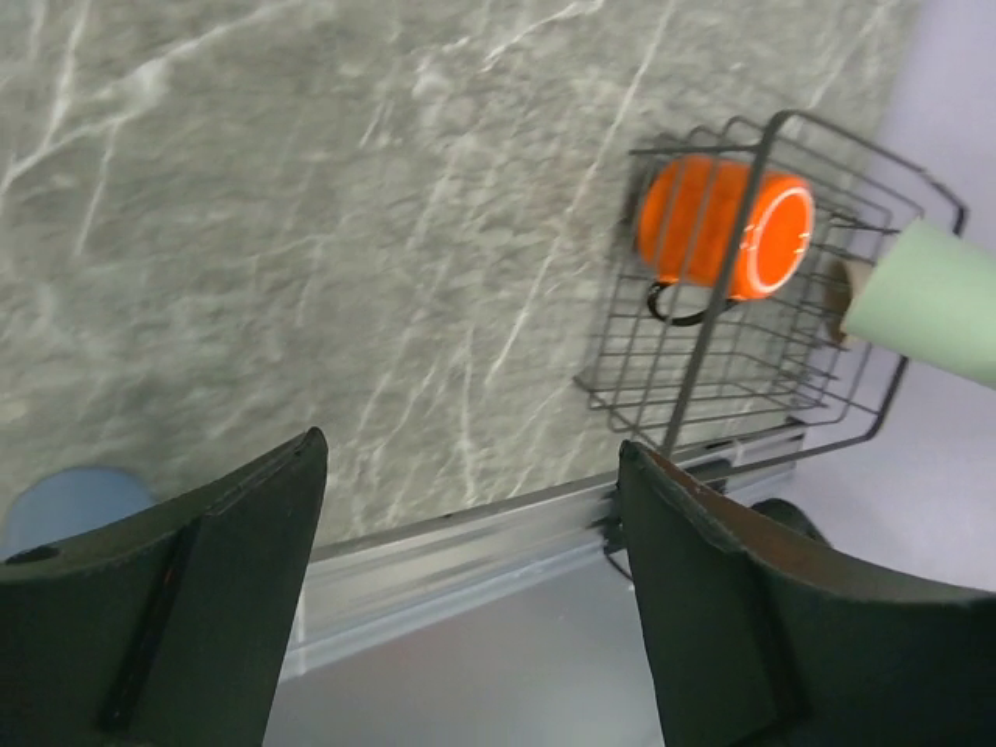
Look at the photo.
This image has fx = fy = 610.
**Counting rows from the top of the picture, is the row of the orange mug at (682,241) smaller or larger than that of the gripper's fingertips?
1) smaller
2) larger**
1

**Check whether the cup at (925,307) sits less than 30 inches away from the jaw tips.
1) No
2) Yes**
2

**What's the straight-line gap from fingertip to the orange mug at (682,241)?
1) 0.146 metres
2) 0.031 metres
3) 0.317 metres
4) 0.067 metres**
3

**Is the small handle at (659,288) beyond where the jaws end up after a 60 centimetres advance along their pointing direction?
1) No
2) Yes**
1

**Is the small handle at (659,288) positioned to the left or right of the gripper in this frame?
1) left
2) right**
2

